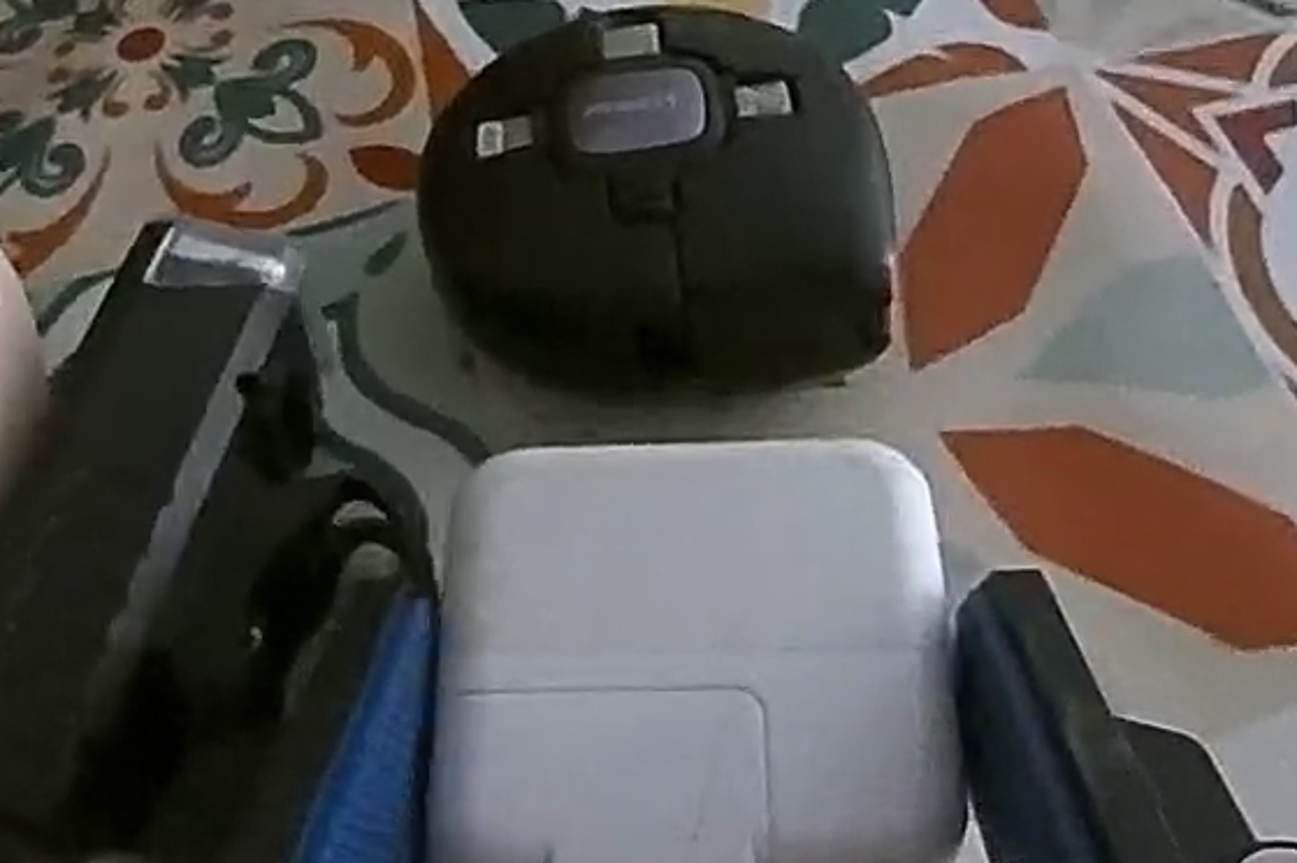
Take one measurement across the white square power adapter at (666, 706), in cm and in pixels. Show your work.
Actual size ≈ 4.1 cm
Edge pixels: (439, 713), (951, 698)
Size in pixels = sqrt((951 - 439)^2 + (713 - 698)^2) = 512 px
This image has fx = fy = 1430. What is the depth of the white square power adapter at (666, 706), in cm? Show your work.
Distance = focal length * actual size / size in pixels = 1430 * 4.1 / 512 = 11.5 cm
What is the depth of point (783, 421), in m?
0.16
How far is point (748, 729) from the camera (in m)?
0.11
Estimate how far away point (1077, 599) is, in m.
0.15
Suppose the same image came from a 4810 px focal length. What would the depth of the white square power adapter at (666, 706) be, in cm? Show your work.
Distance = focal length * actual size / size in pixels = 4810 * 4.1 / 512 = 38.5 cm
